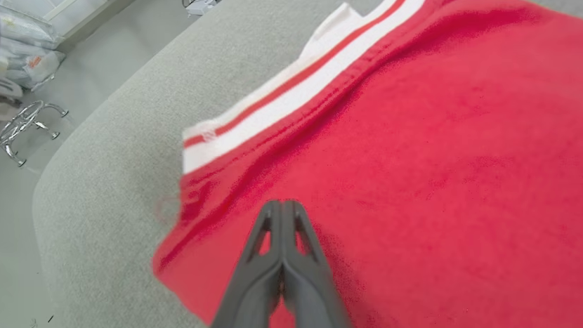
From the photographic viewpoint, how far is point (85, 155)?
0.256 metres

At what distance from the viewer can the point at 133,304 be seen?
5.94 inches

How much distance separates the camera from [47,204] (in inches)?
9.35

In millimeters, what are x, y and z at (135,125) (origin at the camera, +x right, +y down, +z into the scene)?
(-115, -28, 253)

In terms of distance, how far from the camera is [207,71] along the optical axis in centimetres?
26.2

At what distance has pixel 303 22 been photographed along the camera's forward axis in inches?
10.32

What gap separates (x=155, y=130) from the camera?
0.235 m

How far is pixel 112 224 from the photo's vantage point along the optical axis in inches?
7.56

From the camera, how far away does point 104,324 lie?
150 mm

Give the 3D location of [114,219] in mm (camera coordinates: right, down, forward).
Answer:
(-102, 32, 194)

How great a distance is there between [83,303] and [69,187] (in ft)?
0.344

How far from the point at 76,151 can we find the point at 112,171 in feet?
0.224

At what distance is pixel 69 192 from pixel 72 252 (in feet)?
0.195

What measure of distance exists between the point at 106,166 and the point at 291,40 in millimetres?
155

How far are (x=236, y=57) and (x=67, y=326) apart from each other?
200 mm

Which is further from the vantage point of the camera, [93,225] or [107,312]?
[93,225]

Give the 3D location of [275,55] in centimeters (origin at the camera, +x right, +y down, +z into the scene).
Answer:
(-1.1, -7.4, 24.2)

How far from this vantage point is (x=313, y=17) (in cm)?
26.3

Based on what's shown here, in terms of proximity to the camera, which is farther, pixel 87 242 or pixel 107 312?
pixel 87 242

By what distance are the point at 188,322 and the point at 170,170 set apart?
0.310ft
